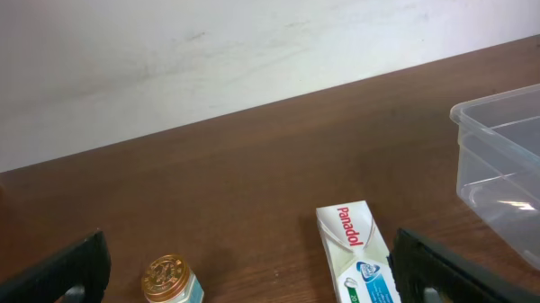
Operator: Pushed sideways the short way to the frame's border, which border does the container seen at (x=497, y=119) hit, left or right?
Robot: right
Operator: After turning this image 90 degrees to the right, is the small gold-lidded jar seen at (x=171, y=285) in the top or bottom half?
Robot: top
Operator: Suppose a robot drags the small gold-lidded jar seen at (x=171, y=285) a little to the right. Relative to the image, is that toward the centre or away from the centre?
Robot: toward the centre
Operator: Hooking the white Panadol box seen at (x=355, y=245) and towing it leftward across the picture would take it which way, away from the centre or toward the centre?
Robot: toward the centre
Operator: Want the container seen at (x=497, y=119) farther from the image centre? Push it from which side, left or right?
Robot: left
